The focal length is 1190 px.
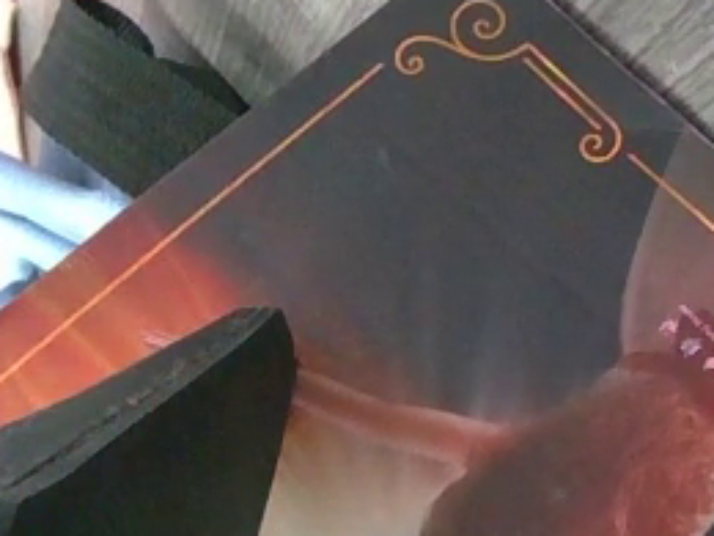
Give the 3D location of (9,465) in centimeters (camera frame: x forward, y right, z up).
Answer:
(10.2, -2.6, -1.5)

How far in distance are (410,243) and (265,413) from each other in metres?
0.027

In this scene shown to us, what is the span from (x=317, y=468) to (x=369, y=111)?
46mm

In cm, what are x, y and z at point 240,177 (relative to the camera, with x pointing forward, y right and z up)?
(15.7, -1.4, 1.2)

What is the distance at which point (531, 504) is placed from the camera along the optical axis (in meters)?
0.140

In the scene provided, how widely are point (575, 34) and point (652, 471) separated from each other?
0.195 feet

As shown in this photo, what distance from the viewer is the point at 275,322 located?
0.150m

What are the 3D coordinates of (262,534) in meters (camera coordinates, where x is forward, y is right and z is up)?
(0.143, -0.010, -0.030)

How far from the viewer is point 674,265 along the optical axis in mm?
146

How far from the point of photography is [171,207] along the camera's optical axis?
0.157 metres

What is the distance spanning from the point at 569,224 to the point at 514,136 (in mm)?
14

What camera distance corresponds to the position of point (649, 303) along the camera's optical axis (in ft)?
0.477

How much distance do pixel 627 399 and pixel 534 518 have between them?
18 millimetres

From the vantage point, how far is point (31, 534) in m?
0.096

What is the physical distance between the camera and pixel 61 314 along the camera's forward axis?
0.501 ft

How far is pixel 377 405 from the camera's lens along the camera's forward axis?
0.147 m

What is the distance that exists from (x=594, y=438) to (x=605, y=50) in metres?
0.057

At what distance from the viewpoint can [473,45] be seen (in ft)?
0.526
